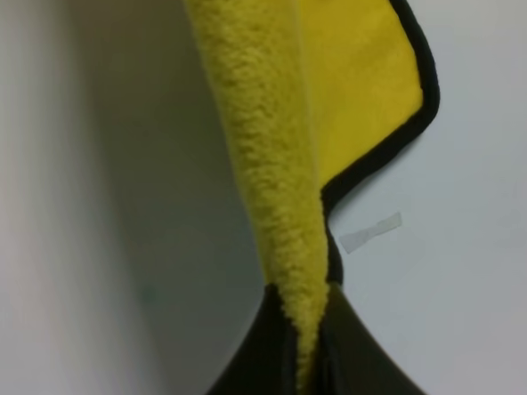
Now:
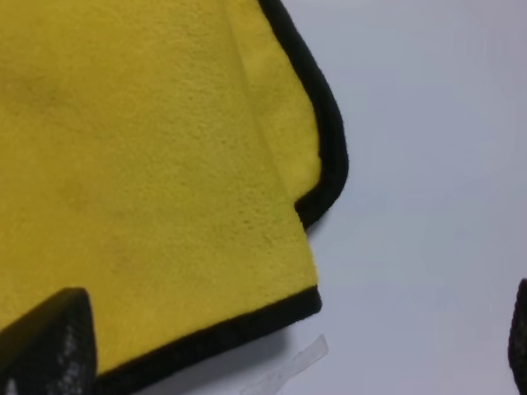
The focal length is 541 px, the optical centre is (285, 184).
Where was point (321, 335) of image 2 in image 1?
[399, 213]
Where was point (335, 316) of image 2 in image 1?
[408, 202]
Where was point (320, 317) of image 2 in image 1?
[398, 201]
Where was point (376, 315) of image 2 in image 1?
[438, 208]
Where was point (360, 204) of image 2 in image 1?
[435, 129]
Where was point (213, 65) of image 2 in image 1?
[349, 18]
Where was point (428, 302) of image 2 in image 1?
[478, 207]
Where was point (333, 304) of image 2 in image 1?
[408, 195]
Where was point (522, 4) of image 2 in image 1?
out of view
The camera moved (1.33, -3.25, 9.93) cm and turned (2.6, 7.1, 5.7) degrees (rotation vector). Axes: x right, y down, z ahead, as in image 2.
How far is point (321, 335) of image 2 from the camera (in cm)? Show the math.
In image 1: (399, 213)
Lens distortion: small
Corrected for the turn = (399, 213) rotated by (-2.6, -7.1, -5.7) degrees = (334, 229)
Shift in y = 229 - 335 = -106 px
Pixels from centre = 229 - 184 = 45 px
Depth = (focal length × move down - pixels from centre × move ahead) / shift = (541 × (-3.25) - 45 × 9.93) / (-106) = (-1758.25 - 446.85) / (-106) = -2205.1 / (-106) = 20.8 cm
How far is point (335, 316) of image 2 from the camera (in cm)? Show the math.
In image 1: (408, 202)
Lens distortion: small
Corrected for the turn = (408, 202) rotated by (-2.6, -7.1, -5.7) degrees = (342, 217)
Shift in y = 217 - 316 = -99 px
Pixels from centre = 217 - 184 = 33 px
Depth = (focal length × move down - pixels from centre × move ahead) / shift = (541 × (-3.25) - 33 × 9.93) / (-99) = (-1758.25 - 327.69) / (-99) = -2085.94 / (-99) = 21.1 cm
